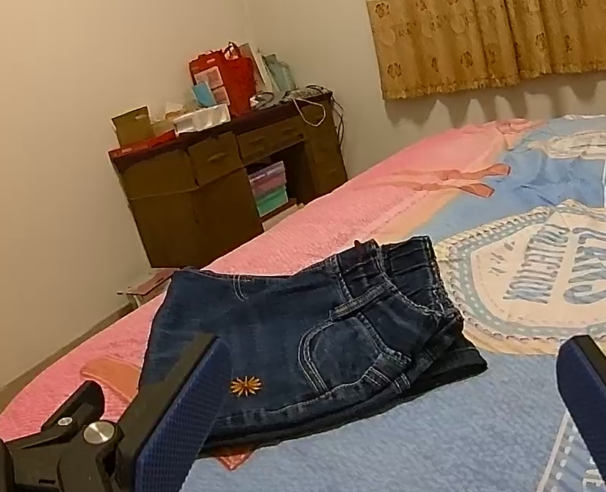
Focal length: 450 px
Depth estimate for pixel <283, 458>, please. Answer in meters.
approximately 0.313 meters

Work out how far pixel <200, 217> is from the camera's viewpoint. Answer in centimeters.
approximately 186.0 centimeters

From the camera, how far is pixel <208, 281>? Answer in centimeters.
approximately 51.6 centimeters

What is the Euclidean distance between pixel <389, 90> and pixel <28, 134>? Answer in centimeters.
approximately 184.2 centimeters

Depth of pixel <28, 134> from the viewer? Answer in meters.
approximately 1.732 meters

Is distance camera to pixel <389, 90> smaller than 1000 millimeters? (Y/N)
N

